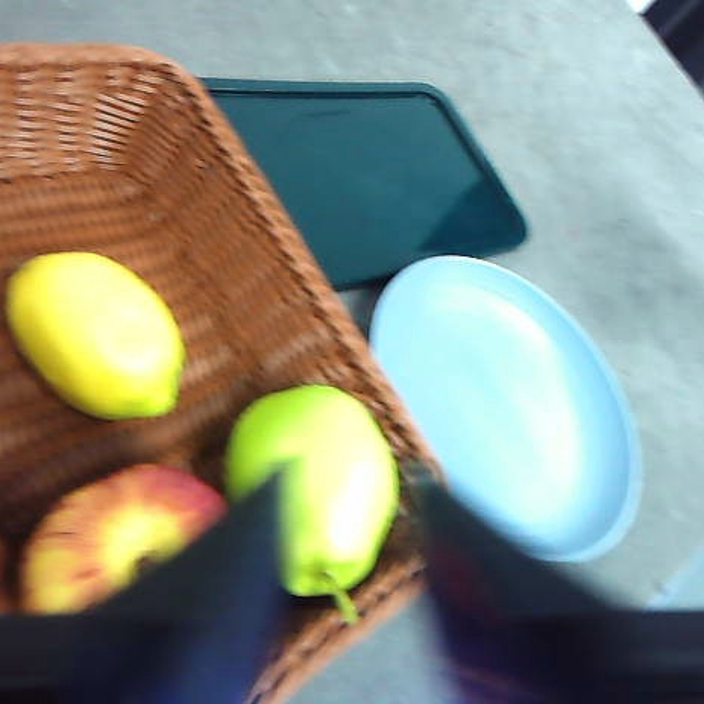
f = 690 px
> What distance separates the small yellow lemon at (96, 334) from the camera?
26.5cm.
> You're trying to reach the small yellow lemon at (96, 334). Move left or right?
Left.
> Distance of the red apple at (111, 537) from the gripper fingertips?
11.6cm.
> What move in the plane at right angles to the fingers makes the tool tip face the basket at (217, 196) head-on?
Left 6.8cm / up 1.7cm.
> Does aligning the hand with the larger green stemmed fruit at (316, 477) involve moving right? True or false?
False.
> distance camera the basket at (217, 196)
35.3cm.
